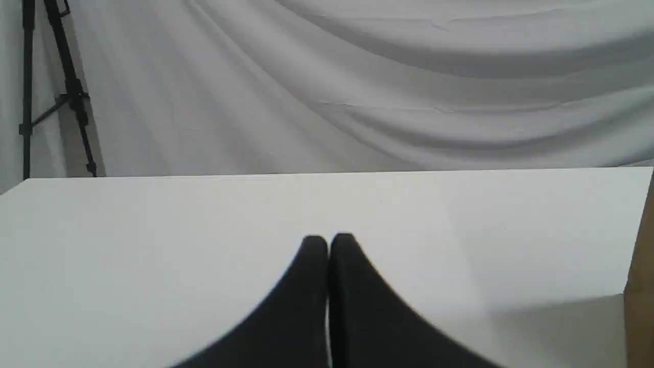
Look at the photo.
[request] Camera distance of the point at 643,261?
(A) 39.7 cm (B) 83.6 cm (C) 175.8 cm
[reply] A
[request] Need depth of the point at 97,141 from the camera.
(A) 543.6 cm (B) 79.7 cm (C) 286.6 cm (D) 151.1 cm
[reply] D
[request] Say whether the point at 642,314 is located less than 66 cm from the camera that shot this.
(A) Yes (B) No
[reply] A
